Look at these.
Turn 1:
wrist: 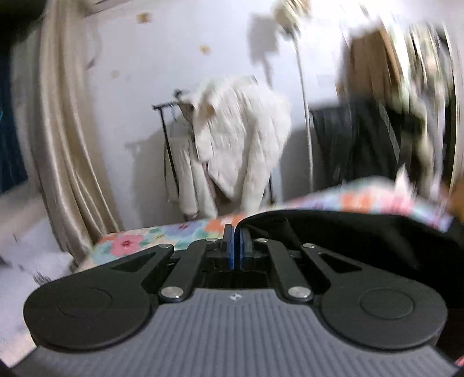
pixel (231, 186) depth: 4 feet
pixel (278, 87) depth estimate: 4 feet
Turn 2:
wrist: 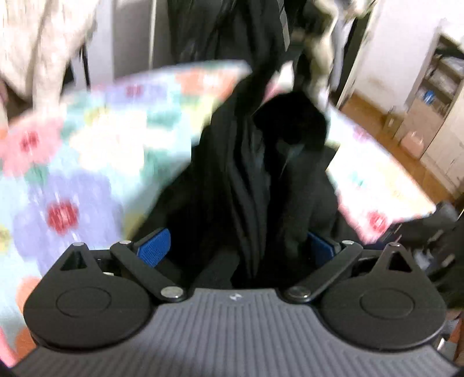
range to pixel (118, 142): 1 foot
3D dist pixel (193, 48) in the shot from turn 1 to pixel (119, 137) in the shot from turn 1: 3 feet
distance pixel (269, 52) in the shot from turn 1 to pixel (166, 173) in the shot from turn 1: 3 feet
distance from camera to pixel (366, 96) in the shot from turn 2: 8 feet
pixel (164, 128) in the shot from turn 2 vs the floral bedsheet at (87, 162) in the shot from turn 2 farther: Pixel (164, 128) in the shot from turn 2
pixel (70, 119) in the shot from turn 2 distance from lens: 1 foot
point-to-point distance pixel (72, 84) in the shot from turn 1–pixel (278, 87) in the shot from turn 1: 5 feet
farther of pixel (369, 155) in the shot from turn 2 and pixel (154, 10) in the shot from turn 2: Pixel (154, 10) in the shot from turn 2
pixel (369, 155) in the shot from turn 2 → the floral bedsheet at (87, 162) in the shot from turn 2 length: 2 feet
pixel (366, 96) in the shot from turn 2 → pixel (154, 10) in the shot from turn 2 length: 9 feet
